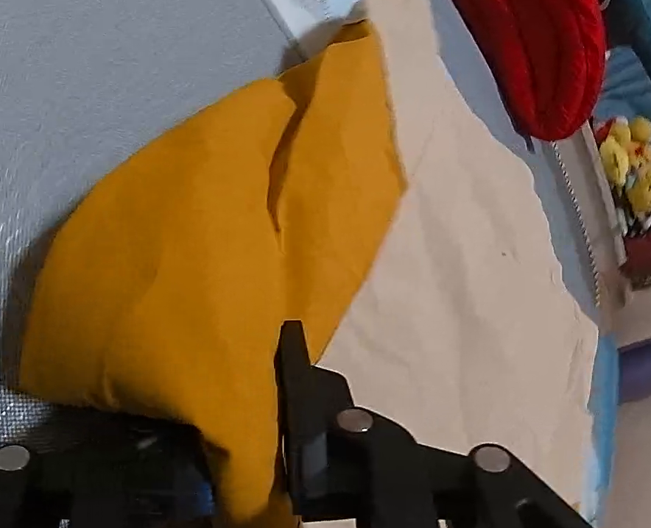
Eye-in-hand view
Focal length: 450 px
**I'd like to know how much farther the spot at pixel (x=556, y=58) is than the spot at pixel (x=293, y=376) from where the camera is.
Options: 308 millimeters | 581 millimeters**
581 millimeters

